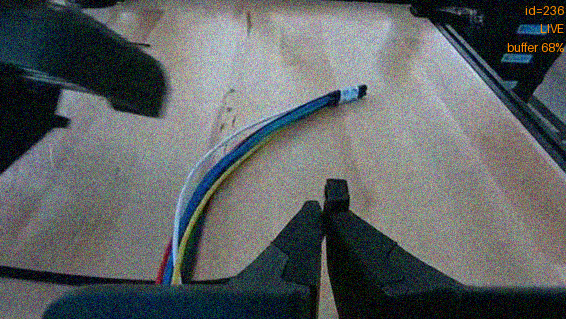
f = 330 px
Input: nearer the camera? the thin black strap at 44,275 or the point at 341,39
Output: thin black strap at 44,275
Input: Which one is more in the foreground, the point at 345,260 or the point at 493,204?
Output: point at 345,260
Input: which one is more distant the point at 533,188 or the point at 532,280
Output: point at 533,188
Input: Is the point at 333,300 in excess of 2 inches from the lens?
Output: Yep.
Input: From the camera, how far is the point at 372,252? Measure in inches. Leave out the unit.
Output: 2.7
